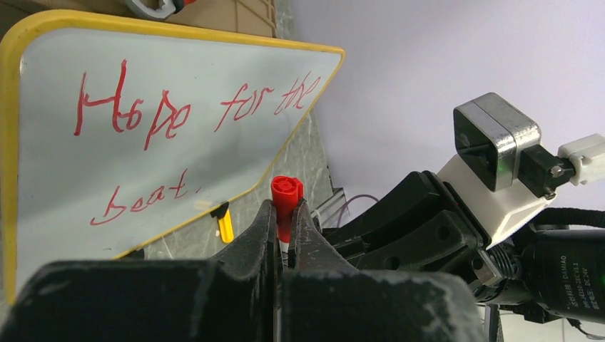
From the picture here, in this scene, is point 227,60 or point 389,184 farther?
point 389,184

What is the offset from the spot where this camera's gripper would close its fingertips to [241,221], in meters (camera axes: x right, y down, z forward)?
(-0.101, 0.070, 0.399)

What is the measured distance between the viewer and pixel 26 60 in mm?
134

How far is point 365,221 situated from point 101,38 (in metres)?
0.18

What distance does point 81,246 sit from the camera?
10.81 inches

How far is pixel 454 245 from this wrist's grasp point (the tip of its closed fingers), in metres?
0.09

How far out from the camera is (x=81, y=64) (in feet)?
0.50

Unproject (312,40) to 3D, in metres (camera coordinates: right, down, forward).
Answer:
(0.031, -0.361, 0.837)

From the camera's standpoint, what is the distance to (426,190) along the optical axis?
0.611ft

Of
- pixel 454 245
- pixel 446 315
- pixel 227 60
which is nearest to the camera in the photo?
pixel 446 315

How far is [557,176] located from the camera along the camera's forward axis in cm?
14.3

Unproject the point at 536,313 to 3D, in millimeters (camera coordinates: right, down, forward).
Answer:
(178, 107, 231)

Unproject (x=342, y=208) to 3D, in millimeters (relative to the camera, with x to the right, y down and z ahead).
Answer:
(117, 102, 891)

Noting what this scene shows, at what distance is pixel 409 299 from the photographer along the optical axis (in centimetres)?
3.2

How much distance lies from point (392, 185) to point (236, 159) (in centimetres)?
55.2

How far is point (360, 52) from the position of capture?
2.560 feet

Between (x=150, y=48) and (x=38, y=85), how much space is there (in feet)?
0.19

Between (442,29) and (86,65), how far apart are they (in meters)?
0.72

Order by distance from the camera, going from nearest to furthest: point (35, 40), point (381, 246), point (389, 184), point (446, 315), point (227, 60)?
point (446, 315), point (35, 40), point (381, 246), point (227, 60), point (389, 184)

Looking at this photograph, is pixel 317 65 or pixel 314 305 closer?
pixel 314 305

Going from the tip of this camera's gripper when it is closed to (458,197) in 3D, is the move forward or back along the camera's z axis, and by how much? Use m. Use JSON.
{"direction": "forward", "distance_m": 0.043}

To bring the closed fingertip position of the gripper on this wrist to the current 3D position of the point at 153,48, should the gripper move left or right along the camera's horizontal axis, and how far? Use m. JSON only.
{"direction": "left", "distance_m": 0.080}

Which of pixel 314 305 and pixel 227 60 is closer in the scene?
pixel 314 305

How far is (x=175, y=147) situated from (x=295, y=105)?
0.18 metres

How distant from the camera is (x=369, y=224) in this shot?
7.81 inches

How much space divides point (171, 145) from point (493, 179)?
0.24 meters

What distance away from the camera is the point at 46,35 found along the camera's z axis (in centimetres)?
13.3
